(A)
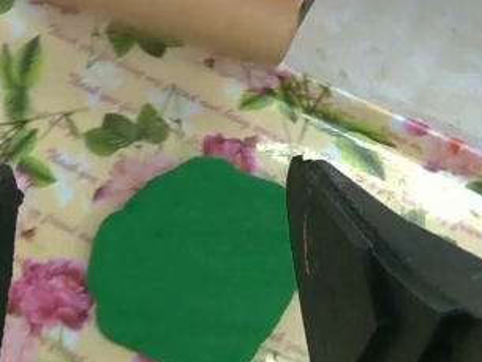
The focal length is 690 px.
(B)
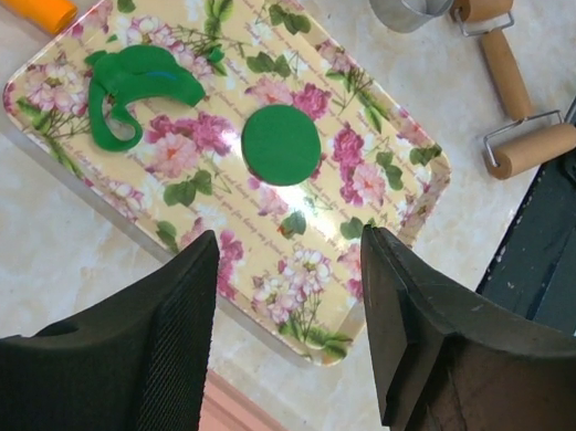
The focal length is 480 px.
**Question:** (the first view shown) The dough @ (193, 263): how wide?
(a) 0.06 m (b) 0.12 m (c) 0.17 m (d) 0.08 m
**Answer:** (d)

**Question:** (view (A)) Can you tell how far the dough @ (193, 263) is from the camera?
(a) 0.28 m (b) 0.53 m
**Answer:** (a)

